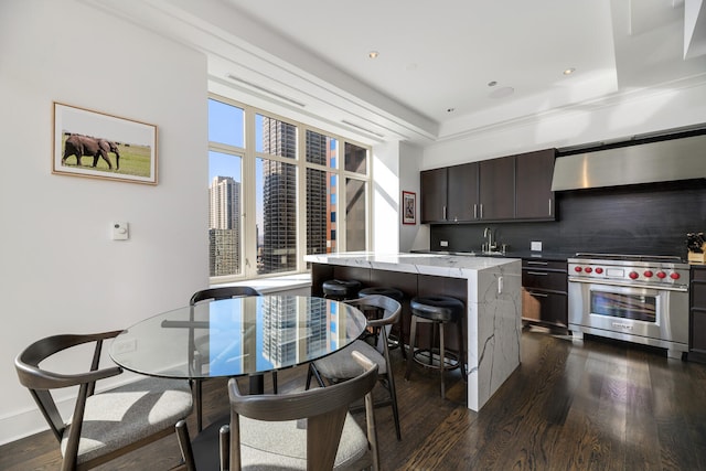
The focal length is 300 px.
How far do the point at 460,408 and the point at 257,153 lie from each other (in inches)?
132

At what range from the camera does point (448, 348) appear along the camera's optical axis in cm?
268

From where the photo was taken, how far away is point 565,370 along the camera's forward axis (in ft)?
8.73

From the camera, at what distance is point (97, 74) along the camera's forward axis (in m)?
2.11

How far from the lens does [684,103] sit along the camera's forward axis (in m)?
3.12

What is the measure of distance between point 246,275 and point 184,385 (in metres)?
2.21

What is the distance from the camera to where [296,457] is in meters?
1.02

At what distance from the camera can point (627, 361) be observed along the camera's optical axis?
2840 mm

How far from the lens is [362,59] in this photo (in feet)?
10.0

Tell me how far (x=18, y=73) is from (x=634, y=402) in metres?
4.62

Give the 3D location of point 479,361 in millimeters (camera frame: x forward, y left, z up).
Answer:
(2074, -875, -871)

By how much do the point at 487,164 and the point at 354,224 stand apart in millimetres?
2243

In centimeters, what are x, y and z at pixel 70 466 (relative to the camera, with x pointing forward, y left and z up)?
(104, 98, -80)

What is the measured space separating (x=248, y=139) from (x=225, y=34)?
1362mm

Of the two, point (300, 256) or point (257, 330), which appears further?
point (300, 256)

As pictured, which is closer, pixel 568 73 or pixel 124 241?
pixel 124 241

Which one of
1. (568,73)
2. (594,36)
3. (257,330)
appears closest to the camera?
(257,330)

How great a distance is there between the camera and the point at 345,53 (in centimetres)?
296

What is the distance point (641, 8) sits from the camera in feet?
6.63

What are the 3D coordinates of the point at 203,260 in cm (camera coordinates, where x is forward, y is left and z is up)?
(265, 132, -22)

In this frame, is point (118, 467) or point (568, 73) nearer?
point (118, 467)

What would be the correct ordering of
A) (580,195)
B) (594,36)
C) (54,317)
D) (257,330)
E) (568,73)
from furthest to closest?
(580,195) → (568,73) → (594,36) → (54,317) → (257,330)

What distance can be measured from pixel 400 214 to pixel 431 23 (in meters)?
2.78
